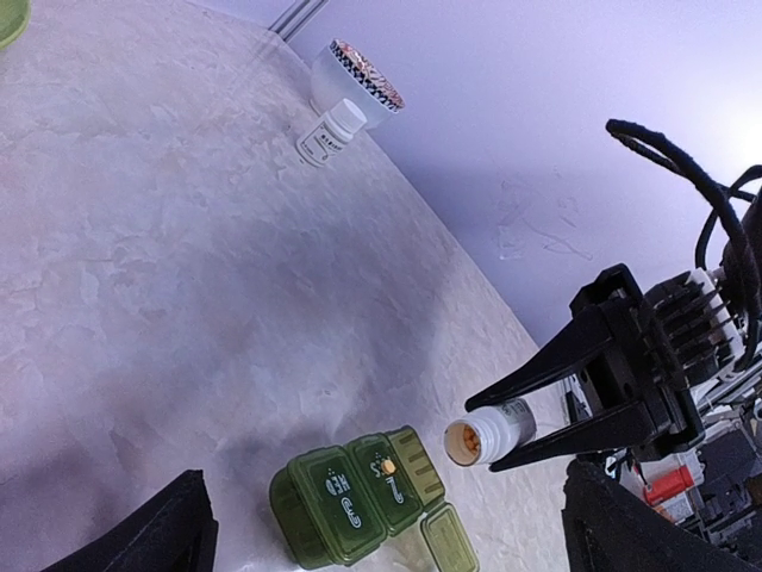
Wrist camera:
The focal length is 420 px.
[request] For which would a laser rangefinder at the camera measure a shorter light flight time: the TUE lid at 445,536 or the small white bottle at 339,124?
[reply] The TUE lid.
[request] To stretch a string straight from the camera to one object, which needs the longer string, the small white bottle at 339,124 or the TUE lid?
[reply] The small white bottle.
